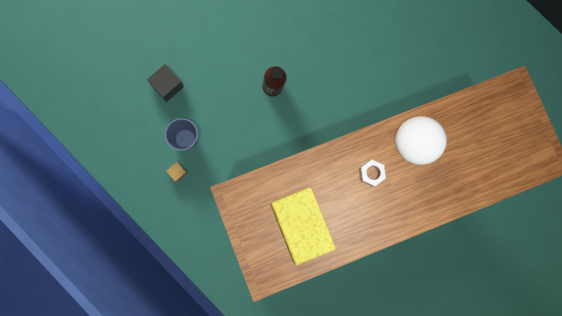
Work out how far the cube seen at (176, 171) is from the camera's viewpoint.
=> Somewhere near 1.198 metres.
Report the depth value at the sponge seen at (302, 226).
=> It's roughly 0.656 metres from the lens.
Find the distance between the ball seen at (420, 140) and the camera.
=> It's 0.652 metres away.
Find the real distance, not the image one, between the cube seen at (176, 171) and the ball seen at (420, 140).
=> My estimate is 0.705 metres.
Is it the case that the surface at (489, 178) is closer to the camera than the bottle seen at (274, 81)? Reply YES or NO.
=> YES
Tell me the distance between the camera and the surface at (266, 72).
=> 1.174 metres, roughly.
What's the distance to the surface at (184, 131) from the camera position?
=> 1.240 metres or so.
